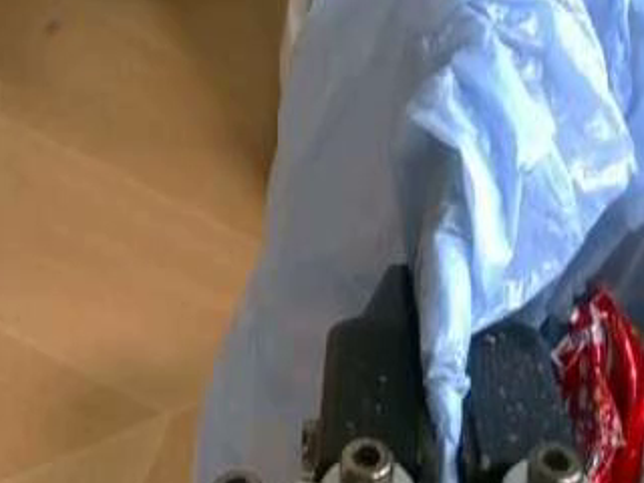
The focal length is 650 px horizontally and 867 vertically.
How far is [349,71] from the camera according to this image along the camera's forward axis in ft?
0.447

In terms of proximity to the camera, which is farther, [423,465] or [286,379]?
[286,379]

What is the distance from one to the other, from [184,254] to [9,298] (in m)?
0.130

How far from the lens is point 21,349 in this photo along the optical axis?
18.73 inches

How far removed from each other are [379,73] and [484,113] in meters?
0.026

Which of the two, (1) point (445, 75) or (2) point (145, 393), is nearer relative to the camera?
(1) point (445, 75)

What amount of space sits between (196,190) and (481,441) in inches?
20.13

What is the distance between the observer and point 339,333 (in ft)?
0.365

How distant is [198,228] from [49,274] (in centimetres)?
11.9

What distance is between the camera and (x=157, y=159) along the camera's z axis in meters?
0.594

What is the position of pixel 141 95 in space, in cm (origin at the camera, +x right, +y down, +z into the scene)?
(-16.6, -10.1, 63.2)

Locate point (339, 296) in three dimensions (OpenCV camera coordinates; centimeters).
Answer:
(0.4, 0.9, 13.8)

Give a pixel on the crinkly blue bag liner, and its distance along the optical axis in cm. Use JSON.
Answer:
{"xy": [536, 103], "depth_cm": 11.8}

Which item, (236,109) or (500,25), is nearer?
(500,25)

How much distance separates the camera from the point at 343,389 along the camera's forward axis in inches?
4.02

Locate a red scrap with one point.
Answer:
(610,389)

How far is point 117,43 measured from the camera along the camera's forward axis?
0.663m

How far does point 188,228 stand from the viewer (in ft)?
1.840

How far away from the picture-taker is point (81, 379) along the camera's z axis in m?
0.472
